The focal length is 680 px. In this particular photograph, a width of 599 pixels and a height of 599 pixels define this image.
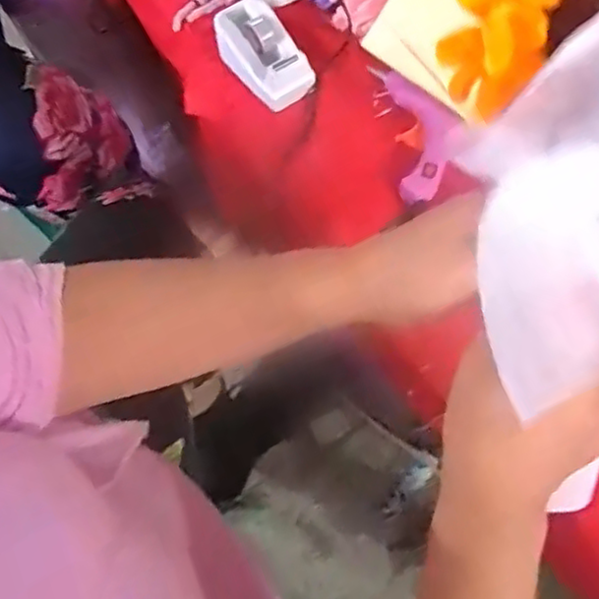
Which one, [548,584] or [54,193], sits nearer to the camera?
[54,193]

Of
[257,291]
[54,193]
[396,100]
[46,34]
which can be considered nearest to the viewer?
[257,291]

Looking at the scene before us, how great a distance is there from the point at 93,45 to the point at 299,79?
407mm

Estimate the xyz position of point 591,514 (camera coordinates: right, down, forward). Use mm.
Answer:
(202, 144, 495)

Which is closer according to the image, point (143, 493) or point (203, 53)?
point (143, 493)

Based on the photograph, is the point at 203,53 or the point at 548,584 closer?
the point at 203,53

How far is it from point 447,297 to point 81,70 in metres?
0.726

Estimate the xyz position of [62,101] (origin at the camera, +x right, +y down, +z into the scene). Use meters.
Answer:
(-0.231, -0.196, 0.650)

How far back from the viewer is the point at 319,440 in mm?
1020

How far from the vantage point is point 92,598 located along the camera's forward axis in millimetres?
285

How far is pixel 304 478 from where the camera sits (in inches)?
39.80

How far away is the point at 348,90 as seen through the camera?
1.954 feet

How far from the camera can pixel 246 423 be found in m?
0.996

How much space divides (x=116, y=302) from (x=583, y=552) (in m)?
0.358

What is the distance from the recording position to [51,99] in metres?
0.647

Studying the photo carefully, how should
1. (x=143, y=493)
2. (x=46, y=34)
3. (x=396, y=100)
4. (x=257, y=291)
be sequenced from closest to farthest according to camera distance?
(x=257, y=291) < (x=143, y=493) < (x=396, y=100) < (x=46, y=34)

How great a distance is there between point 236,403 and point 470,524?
713mm

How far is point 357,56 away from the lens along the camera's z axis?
598 mm

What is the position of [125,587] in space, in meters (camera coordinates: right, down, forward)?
(-0.070, 0.114, 0.304)

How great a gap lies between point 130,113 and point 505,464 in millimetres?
792

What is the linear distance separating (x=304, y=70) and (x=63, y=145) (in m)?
0.250

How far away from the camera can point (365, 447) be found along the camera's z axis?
1.005 meters

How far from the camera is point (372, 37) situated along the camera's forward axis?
54.1 centimetres
